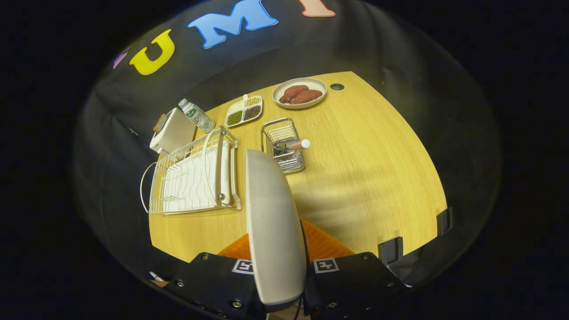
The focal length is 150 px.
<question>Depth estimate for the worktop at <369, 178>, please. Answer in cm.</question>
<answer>28.7 cm</answer>
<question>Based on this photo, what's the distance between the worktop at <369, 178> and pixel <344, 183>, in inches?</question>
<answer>2.3 in</answer>
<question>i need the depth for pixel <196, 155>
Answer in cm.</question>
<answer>47.0 cm</answer>
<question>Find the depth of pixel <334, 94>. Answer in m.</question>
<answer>0.436 m</answer>
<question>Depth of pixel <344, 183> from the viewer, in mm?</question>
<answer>299 mm</answer>
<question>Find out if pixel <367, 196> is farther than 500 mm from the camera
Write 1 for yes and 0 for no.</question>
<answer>0</answer>
